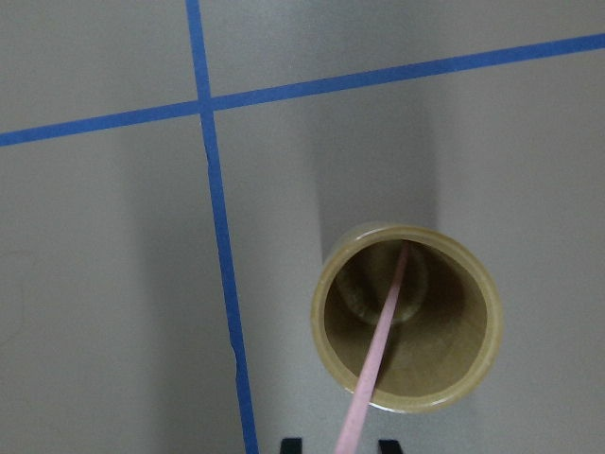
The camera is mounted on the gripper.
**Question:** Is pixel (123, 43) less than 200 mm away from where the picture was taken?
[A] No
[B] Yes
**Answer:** A

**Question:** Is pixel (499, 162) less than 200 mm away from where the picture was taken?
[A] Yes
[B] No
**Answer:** B

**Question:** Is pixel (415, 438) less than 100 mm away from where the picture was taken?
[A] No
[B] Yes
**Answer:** A

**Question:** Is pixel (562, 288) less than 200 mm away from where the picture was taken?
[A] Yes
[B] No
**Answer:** B

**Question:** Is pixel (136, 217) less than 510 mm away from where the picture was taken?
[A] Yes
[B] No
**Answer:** A

